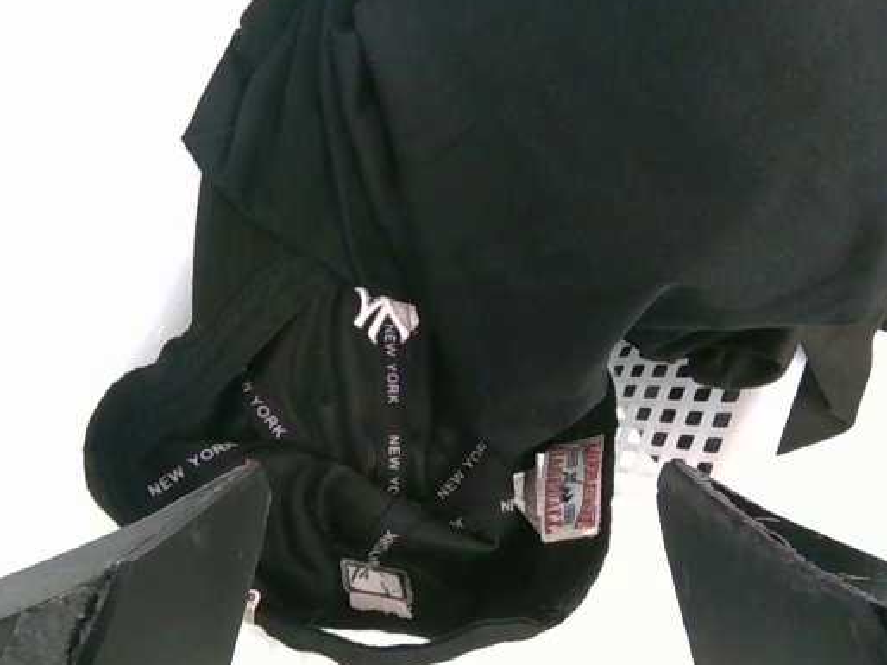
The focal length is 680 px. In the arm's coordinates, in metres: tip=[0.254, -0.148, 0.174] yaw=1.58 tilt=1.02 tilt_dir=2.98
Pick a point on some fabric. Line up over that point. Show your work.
Fabric: pixel (302, 373)
Where the gripper would land: (376, 482)
Offset right in the picture ≈ -0.031 m
Offset up in the picture ≈ 0.046 m
Picture right, in the arm's axes = (cos(yaw), sin(yaw)) = (cos(1.58), sin(1.58)) = (-0.009, 1.000)
Picture up, in the arm's axes = (-sin(yaw), cos(yaw)) = (-1.000, -0.009)
Move = offset right × picture right + offset up × picture up = -0.031 × (-0.009, 1.000) + 0.046 × (-1.000, -0.009) = (-0.046, -0.031) m
Goal = tip + move = (0.254, -0.148) + (-0.046, -0.031) = (0.208, -0.179) m
Distance to move = √((-0.046)² + (-0.031)²) = 0.055 m
Lined up already (within 0.02 m)? 0.055 ≥ 0.02, so no
